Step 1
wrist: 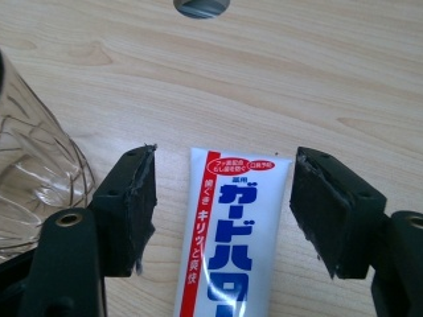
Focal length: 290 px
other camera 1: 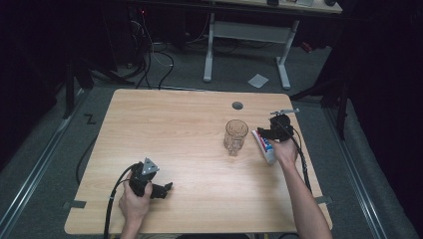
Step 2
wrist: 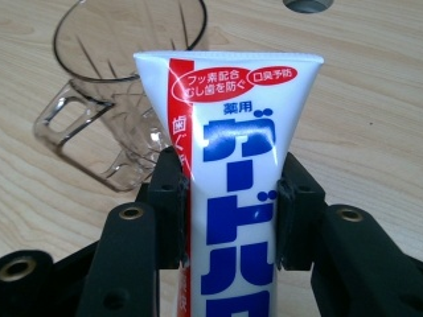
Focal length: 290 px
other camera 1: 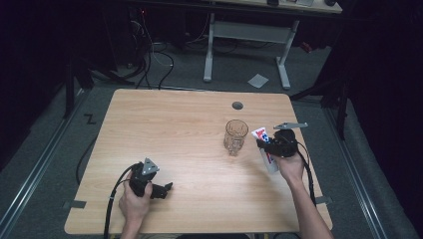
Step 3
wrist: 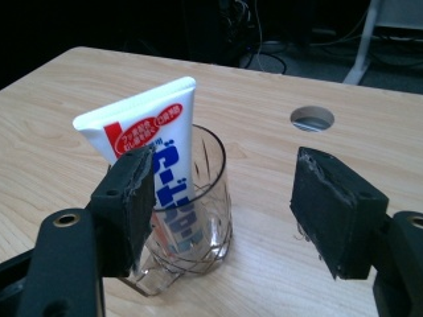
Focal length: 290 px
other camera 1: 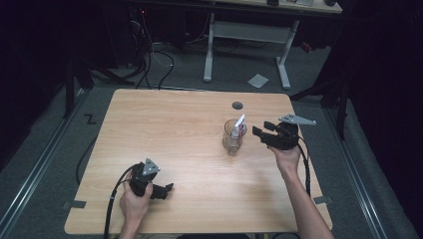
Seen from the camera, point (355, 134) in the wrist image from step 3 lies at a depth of 12.5 in.
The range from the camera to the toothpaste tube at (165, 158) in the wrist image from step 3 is 5.8 in.
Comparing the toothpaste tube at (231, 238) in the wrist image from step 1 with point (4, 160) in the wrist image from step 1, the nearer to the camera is point (4, 160) in the wrist image from step 1.
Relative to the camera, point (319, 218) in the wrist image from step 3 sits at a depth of 3.5 in.
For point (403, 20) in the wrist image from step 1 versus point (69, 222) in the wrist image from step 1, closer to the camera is point (69, 222) in the wrist image from step 1.
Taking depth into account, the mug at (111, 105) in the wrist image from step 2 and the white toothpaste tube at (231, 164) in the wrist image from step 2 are 3.1 in apart.
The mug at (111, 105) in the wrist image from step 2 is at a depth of 5.4 in.
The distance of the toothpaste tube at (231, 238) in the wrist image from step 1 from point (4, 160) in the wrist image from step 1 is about 3.9 in.
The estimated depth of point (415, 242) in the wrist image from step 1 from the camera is 2.5 in.
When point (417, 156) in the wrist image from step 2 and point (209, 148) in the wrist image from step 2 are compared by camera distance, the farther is point (417, 156) in the wrist image from step 2.
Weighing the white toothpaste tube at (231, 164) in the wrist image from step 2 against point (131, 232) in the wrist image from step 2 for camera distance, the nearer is point (131, 232) in the wrist image from step 2.
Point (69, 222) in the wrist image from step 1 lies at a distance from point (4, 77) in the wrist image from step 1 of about 2.3 in.
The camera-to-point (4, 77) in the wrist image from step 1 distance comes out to 3.6 in.
